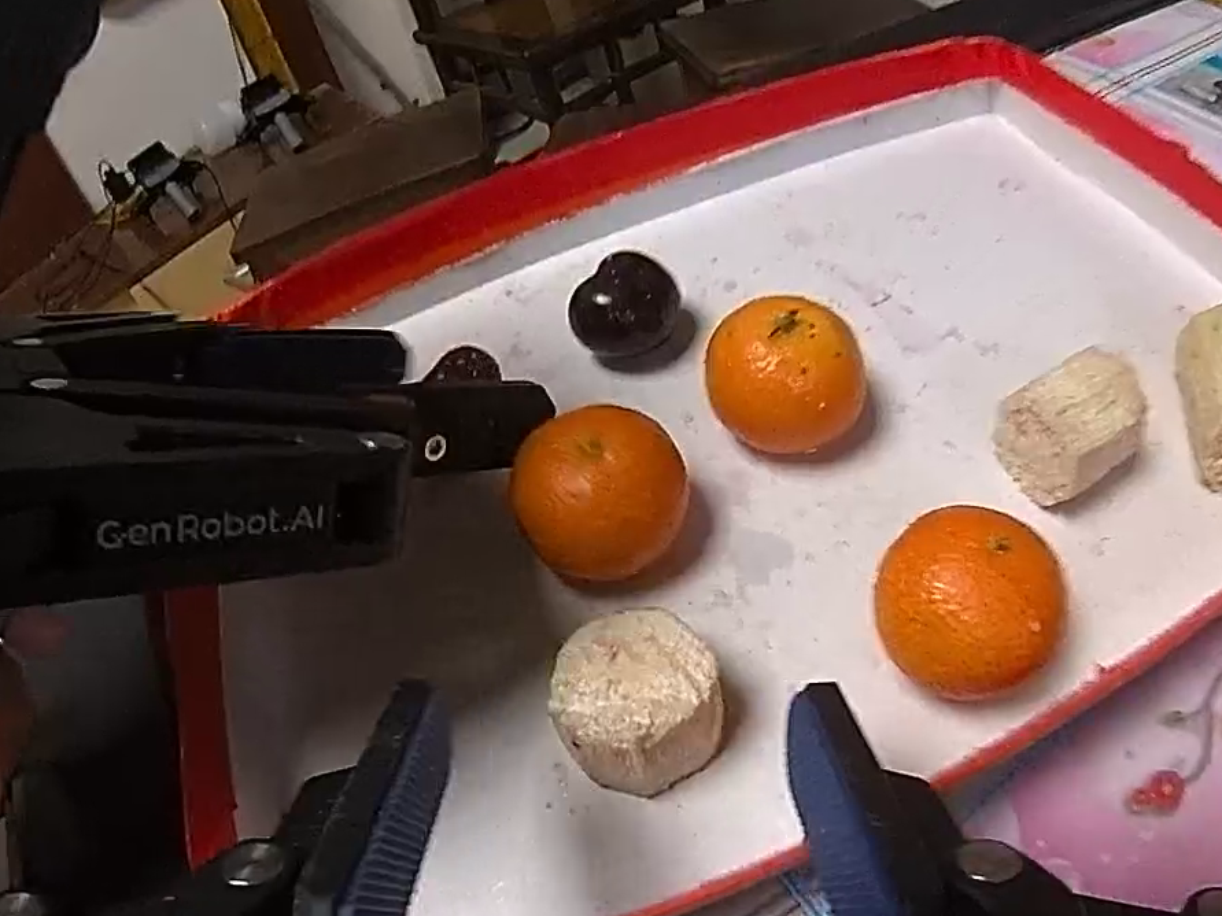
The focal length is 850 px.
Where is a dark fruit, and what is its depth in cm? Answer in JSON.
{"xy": [624, 310], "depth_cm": 20.9}
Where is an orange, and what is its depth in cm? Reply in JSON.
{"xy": [967, 595], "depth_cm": 13.3}
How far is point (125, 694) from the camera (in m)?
0.199
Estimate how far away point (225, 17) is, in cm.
153.4
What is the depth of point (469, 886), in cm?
14.8
